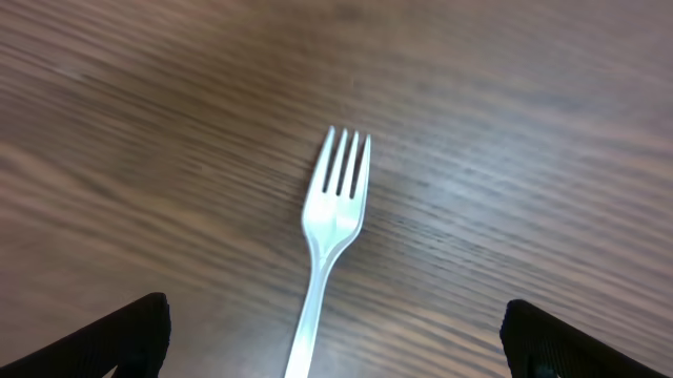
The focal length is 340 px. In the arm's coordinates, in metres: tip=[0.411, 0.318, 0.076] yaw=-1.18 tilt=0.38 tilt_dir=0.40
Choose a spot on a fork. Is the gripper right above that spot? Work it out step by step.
Fork: pixel (332, 216)
Going straight down, the gripper lands at: (335, 251)
Error right in the image ~ -0.002 m
Error up in the image ~ 0.017 m
Image right, in the arm's axes = (cos(yaw), sin(yaw)) = (cos(-1.18), sin(-1.18)) = (0.381, -0.925)
Image up, in the arm's axes = (-sin(yaw), cos(yaw)) = (0.925, 0.381)
Move = error right * image right + error up * image up = -0.002 * (0.381, -0.925) + 0.017 * (0.925, 0.381) = (0.015, 0.008) m
Target = tip + move = (0.411, 0.318) + (0.015, 0.008) = (0.426, 0.326) m
Distance to move = sqrt(0.015**2 + 0.008**2) = 0.017 m
Lined up (within 0.02 m)? 0.017 < 0.02, so yes
